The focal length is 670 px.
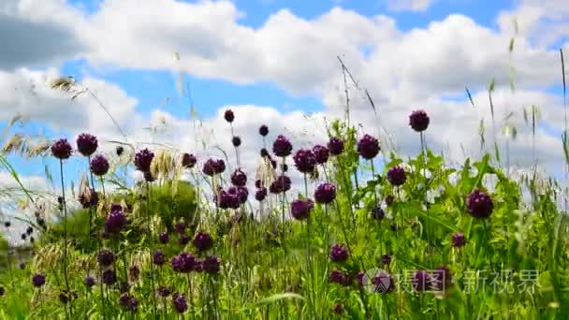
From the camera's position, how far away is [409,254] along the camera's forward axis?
319 cm

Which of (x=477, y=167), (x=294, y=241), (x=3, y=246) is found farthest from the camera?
(x=3, y=246)

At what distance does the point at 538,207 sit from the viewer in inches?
122

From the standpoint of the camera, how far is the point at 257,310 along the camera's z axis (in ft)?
10.7

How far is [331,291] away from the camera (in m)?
3.23

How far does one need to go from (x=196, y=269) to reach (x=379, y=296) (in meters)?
0.76

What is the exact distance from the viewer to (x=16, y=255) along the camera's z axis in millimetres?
6527

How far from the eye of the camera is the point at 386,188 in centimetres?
357

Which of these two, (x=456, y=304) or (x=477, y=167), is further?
(x=477, y=167)

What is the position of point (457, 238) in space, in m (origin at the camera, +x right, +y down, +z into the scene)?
(0.66, 0.30, 2.56)

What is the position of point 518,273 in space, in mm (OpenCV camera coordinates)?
(864, 419, 2477)

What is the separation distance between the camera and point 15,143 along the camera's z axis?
5.11 m

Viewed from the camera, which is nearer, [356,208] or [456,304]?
[456,304]

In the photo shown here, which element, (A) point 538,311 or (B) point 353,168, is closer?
(A) point 538,311

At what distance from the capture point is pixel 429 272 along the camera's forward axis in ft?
7.43

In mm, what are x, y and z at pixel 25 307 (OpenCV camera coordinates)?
(-1660, 945, 4309)

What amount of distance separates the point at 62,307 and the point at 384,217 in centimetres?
205

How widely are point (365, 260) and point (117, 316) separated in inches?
52.3

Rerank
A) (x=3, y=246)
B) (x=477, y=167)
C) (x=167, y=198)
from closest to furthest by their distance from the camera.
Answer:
(x=477, y=167) → (x=3, y=246) → (x=167, y=198)

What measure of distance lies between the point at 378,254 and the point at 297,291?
1.71 ft

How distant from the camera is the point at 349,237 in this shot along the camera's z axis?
3643 millimetres

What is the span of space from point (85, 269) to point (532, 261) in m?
2.96

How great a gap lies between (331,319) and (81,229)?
6569mm
